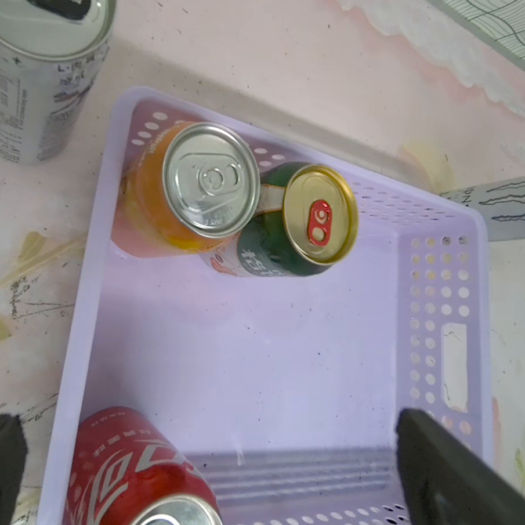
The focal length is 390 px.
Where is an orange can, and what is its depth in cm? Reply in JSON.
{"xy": [187, 202], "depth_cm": 18.7}
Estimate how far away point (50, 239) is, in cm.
26.5
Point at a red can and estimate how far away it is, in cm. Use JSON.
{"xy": [141, 502], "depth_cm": 16.3}
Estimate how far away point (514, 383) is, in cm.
48.6
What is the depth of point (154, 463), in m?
0.181
